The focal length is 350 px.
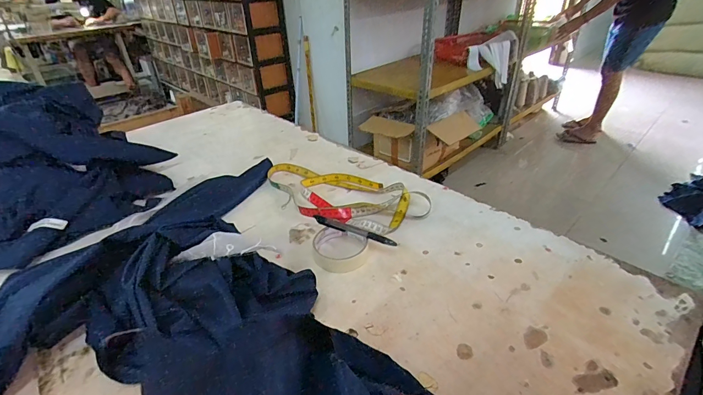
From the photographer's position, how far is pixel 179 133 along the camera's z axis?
963mm

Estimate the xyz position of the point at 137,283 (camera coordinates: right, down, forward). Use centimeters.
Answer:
(-22.5, 9.0, 37.0)

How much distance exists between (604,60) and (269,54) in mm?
2152

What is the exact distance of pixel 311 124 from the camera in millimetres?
2206

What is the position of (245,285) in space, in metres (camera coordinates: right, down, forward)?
(-0.123, 0.102, 0.407)

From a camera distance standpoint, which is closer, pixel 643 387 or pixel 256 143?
pixel 643 387

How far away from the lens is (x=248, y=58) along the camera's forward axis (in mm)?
2076

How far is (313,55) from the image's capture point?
6.463ft

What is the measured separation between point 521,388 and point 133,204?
2.217ft

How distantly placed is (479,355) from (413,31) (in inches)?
58.36

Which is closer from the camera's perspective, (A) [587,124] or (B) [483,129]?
(B) [483,129]

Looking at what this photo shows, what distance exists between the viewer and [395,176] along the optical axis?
0.694 meters

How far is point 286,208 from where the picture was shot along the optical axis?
635mm

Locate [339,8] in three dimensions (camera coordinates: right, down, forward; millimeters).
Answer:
(-60, -912, 1698)

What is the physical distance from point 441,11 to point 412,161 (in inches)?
42.57

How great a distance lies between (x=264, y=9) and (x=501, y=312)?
2.056 meters

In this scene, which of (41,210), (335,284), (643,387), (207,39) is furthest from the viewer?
(207,39)

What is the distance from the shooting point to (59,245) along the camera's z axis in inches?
22.40

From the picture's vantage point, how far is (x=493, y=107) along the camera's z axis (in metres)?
2.217

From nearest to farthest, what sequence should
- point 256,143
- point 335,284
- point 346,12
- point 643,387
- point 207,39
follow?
1. point 643,387
2. point 335,284
3. point 256,143
4. point 346,12
5. point 207,39

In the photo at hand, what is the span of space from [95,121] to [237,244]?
590 millimetres

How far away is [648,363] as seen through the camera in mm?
366

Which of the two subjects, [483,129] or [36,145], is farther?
[483,129]
